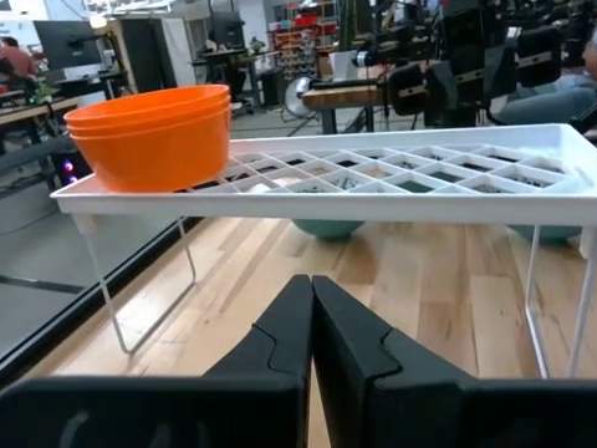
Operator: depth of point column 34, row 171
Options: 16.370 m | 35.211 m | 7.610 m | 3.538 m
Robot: 3.538 m
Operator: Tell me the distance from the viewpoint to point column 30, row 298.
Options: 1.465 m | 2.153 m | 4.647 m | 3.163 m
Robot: 2.153 m
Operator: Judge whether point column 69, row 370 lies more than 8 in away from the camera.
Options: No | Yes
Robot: Yes
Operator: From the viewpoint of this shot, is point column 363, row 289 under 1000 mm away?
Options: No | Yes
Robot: Yes
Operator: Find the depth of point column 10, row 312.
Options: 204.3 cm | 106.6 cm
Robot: 204.3 cm
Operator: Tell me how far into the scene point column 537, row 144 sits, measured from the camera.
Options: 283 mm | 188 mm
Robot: 283 mm
